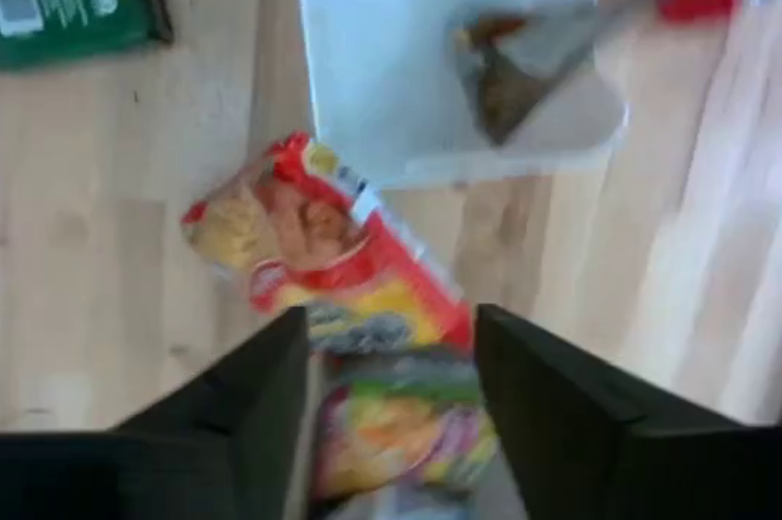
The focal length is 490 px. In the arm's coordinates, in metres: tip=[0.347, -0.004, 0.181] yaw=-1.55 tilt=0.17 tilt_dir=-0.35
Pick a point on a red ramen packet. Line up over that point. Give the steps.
Red ramen packet: pixel (303, 236)
Going straight down, the gripper lands at: (368, 251)
Gap right in the image ≈ -0.027 m
Gap up in the image ≈ 0.006 m
Image right, in the arm's axes = (cos(yaw), sin(yaw)) = (cos(-1.55), sin(-1.55)) = (0.021, -1.000)
Image up, in the arm's axes = (-sin(yaw), cos(yaw)) = (1.000, 0.021)
Move = gap right × image right + gap up × image up = -0.027 × (0.021, -1.000) + 0.006 × (1.000, 0.021) = (0.005, 0.027) m
New position = tip + move = (0.347, -0.004) + (0.005, 0.027) = (0.352, 0.023) m
Length of the move = √(0.005² + 0.027²) = 0.027 m
Lined up already (within 0.02 m)? 0.027 ≥ 0.02, so no
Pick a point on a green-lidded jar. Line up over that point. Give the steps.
Green-lidded jar: pixel (48, 21)
Going straight down, the gripper lands at: (368, 251)
Gap right in the image ≈ -0.146 m
Gap up in the image ≈ 0.098 m
Image right, in the arm's axes = (cos(yaw), sin(yaw)) = (cos(-1.55), sin(-1.55)) = (0.021, -1.000)
Image up, in the arm's axes = (-sin(yaw), cos(yaw)) = (1.000, 0.021)
Move = gap right × image right + gap up × image up = -0.146 × (0.021, -1.000) + 0.098 × (1.000, 0.021) = (0.095, 0.148) m
New position = tip + move = (0.347, -0.004) + (0.095, 0.148) = (0.442, 0.144) m
Length of the move = √(0.095² + 0.148²) = 0.176 m
Lined up already (within 0.02 m)? 0.176 ≥ 0.02, so no
